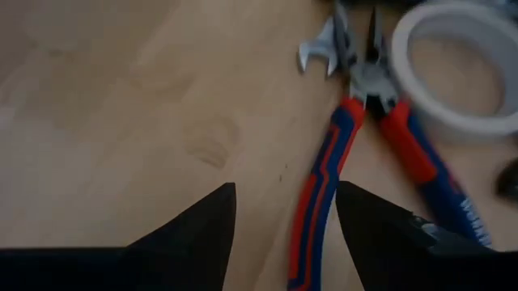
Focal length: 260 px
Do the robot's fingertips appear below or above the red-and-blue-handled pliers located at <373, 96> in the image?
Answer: Below
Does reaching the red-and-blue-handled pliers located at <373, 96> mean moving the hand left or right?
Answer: Right
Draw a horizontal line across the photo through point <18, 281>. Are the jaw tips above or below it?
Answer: Above
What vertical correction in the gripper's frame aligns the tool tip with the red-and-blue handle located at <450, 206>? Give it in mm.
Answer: Down by 22 mm
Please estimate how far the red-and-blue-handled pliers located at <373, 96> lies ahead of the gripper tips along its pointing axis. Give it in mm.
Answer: ~69 mm
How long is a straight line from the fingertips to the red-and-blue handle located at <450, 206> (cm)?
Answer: ~9.7 cm
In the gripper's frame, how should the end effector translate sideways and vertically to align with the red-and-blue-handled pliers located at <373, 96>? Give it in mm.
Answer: Right by 61 mm, up by 30 mm
